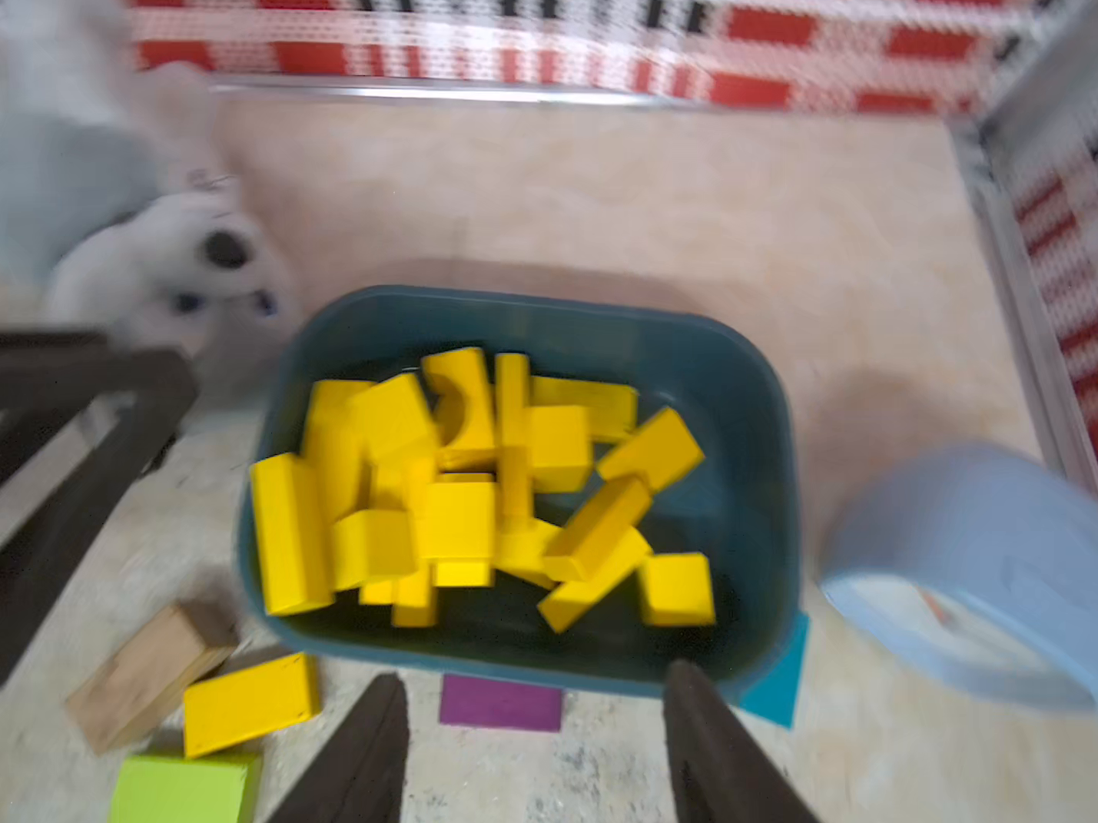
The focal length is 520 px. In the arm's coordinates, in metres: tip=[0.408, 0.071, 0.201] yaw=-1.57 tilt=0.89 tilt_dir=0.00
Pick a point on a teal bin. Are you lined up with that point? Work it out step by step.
Teal bin: at (696, 370)
Going straight down, the gripper lands at: (532, 689)
Error right in the image ≈ 0.088 m
Error up in the image ≈ 0.146 m
Image right, in the arm's axes = (cos(yaw), sin(yaw)) = (cos(-1.57), sin(-1.57)) = (0.001, -1.000)
Image up, in the arm's axes = (-sin(yaw), cos(yaw)) = (1.000, 0.001)
Move = error right × image right + error up × image up = 0.088 × (0.001, -1.000) + 0.146 × (1.000, 0.001) = (0.146, -0.088) m
Goal = tip + move = (0.408, 0.071) + (0.146, -0.088) = (0.554, -0.017) m
Length of the move = √(0.146² + (-0.088)²) = 0.170 m
Lined up (within 0.02 m)? 0.170 ≥ 0.02, so no
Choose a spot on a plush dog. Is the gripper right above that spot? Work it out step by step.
Plush dog: at (56, 152)
Going straight down, the gripper lands at: (532, 689)
Error right in the image ≈ -0.230 m
Error up in the image ≈ 0.214 m
Image right, in the arm's axes = (cos(yaw), sin(yaw)) = (cos(-1.57), sin(-1.57)) = (0.001, -1.000)
Image up, in the arm's axes = (-sin(yaw), cos(yaw)) = (1.000, 0.001)
Move = error right × image right + error up × image up = -0.230 × (0.001, -1.000) + 0.214 × (1.000, 0.001) = (0.214, 0.230) m
Goal = tip + move = (0.408, 0.071) + (0.214, 0.230) = (0.622, 0.301) m
Length of the move = √(0.214² + 0.230²) = 0.314 m
Lined up (within 0.02 m)? 0.314 ≥ 0.02, so no
